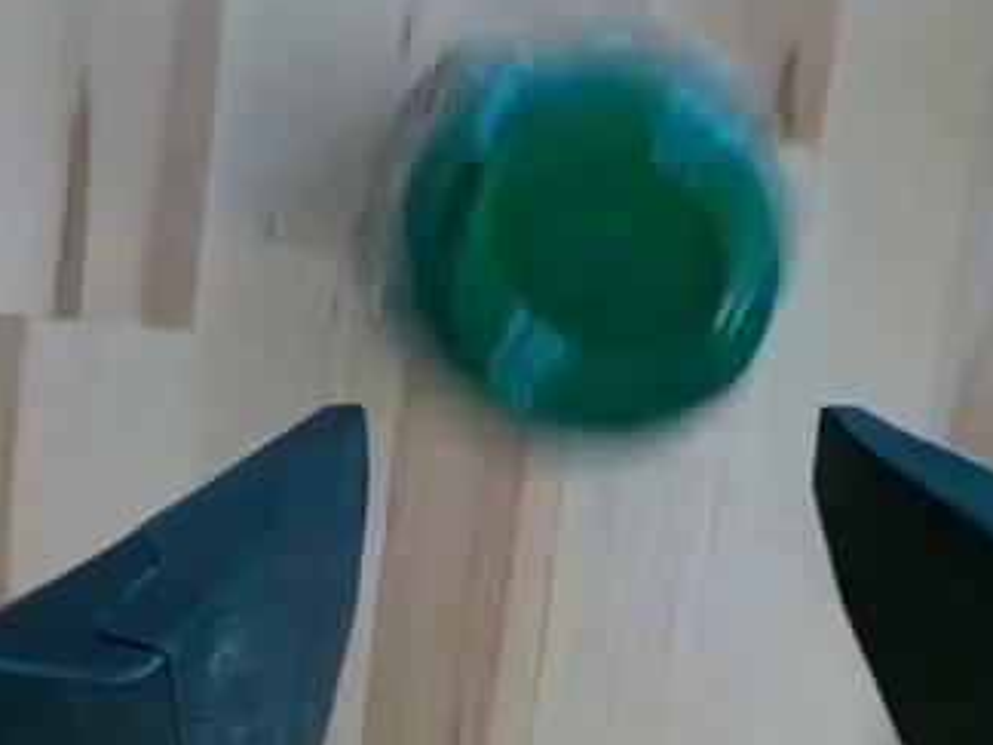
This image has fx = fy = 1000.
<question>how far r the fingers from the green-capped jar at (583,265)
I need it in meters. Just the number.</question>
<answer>0.020</answer>
